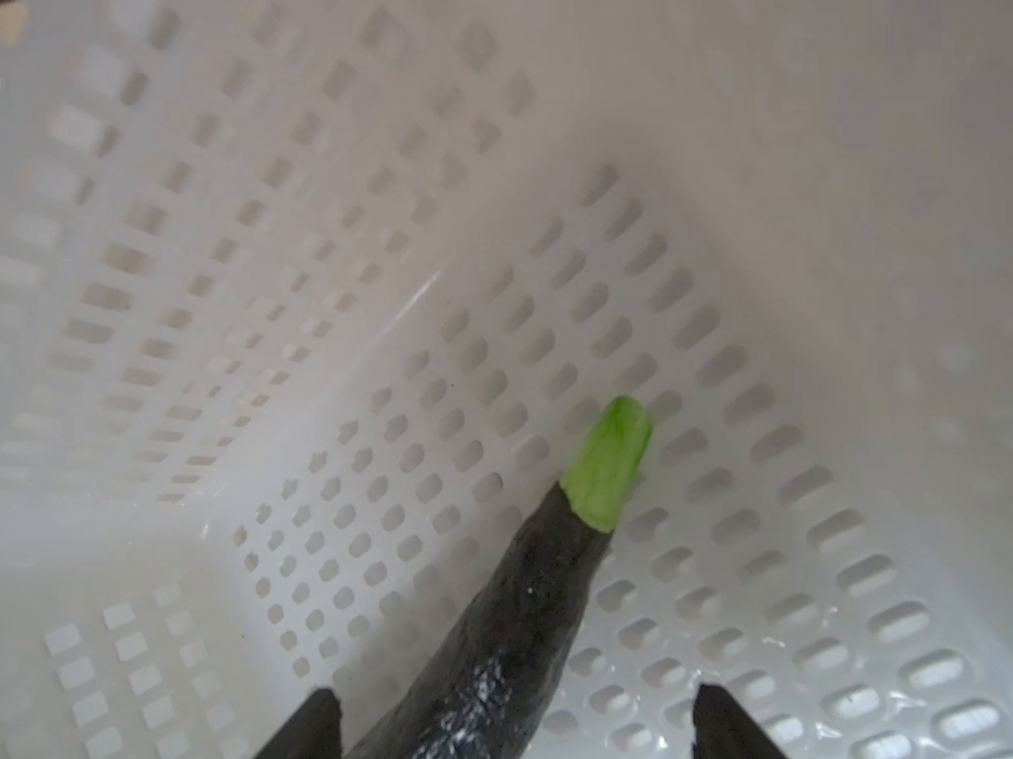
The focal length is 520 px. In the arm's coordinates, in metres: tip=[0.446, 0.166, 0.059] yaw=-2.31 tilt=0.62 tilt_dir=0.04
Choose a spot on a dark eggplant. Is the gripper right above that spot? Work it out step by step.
Dark eggplant: pixel (504, 613)
Spot straight below the gripper: (556, 665)
Error right in the picture: about -0.011 m
Error up in the picture: about 0.010 m
Picture right, in the arm's axes = (cos(yaw), sin(yaw)) = (cos(-2.31), sin(-2.31)) = (-0.674, -0.739)
Picture up, in the arm's axes = (-sin(yaw), cos(yaw)) = (0.739, -0.674)
Move = error right * picture right + error up * picture up = -0.011 * (-0.674, -0.739) + 0.010 * (0.739, -0.674) = (0.015, 0.001) m
Target = tip + move = (0.446, 0.166) + (0.015, 0.001) = (0.461, 0.167) m
Distance to move = sqrt(0.015^2 + 0.001^2) = 0.015 m
Lined up (within 0.02 m)? 0.015 < 0.02, so yes
